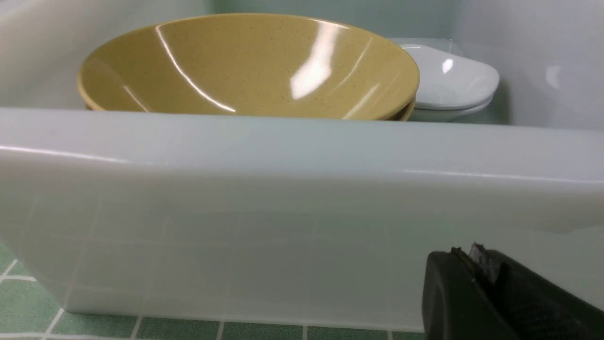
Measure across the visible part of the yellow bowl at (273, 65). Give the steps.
Real span ≈ 22.3 cm
Opposite edges: (86, 59), (418, 70)
Span in pixels = sqrt((418 - 86)^2 + (70 - 59)^2) = 332 px
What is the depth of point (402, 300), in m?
0.205
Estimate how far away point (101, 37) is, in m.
0.319
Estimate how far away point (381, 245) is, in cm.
16.6
